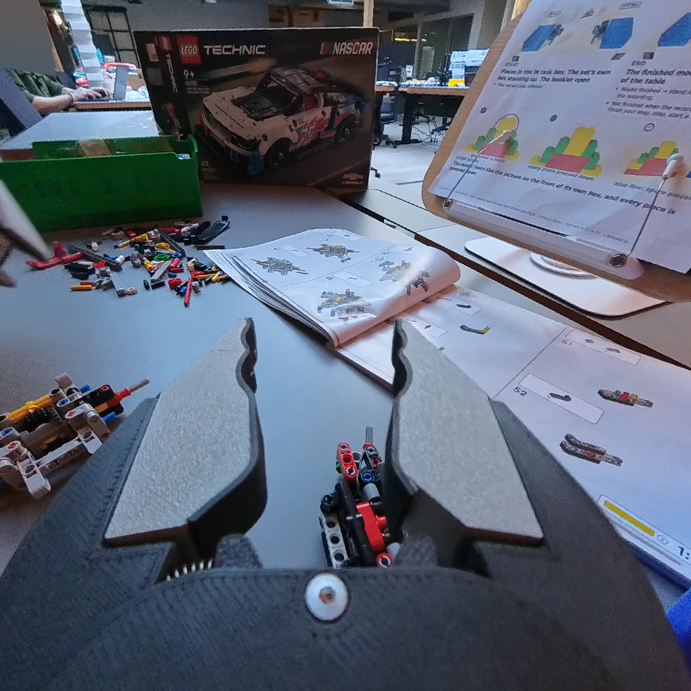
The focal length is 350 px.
Prompt: If you measured from the camera, would pixel column 458, row 422 or the green bin near column 96, row 185 be closer?
Response: pixel column 458, row 422

Prompt: Determine whether the open instruction booklet near column 341, row 280 is located at a distance greater than 8 inches from the camera. Reply YES or NO.
Response: YES

Prompt: Of the set box near column 264, row 108 and the printed sheet near column 609, row 117, which has the smaller depth?
Response: printed sheet

Prompt: Where along the depth axis is pixel column 532, row 462, counting from the camera in inches?
Response: 3.0

Prompt: depth from camera for pixel column 136, row 94
[inches]
Response: 98.6

